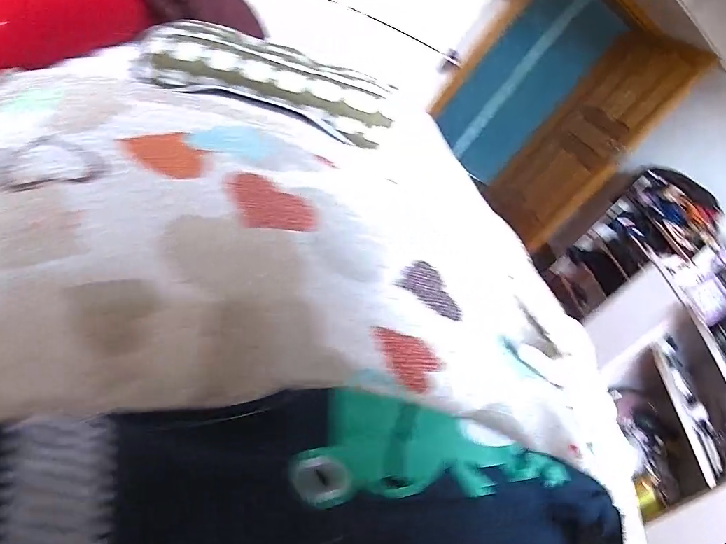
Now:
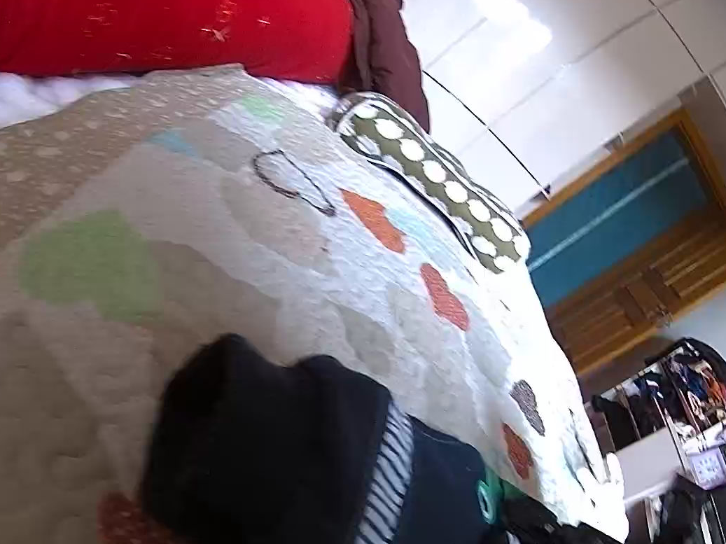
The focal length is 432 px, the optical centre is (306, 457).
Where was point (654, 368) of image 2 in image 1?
[624, 206]
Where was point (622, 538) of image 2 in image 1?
[607, 419]
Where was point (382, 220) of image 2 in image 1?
[178, 150]
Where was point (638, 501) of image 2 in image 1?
[642, 349]
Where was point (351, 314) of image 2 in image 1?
[96, 288]
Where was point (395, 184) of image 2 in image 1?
[217, 101]
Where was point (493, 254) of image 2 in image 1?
[362, 129]
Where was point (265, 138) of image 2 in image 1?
[29, 133]
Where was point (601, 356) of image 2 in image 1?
[564, 205]
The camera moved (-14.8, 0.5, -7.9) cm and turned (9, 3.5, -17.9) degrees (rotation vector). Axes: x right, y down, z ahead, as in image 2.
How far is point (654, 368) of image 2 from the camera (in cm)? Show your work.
In image 1: (624, 206)
Lens distortion: too large to triangulate
Estimated depth ≈ 179.6 cm
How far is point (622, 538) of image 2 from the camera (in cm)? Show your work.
In image 1: (607, 419)
Lens distortion: too large to triangulate
Estimated depth ≈ 46.7 cm
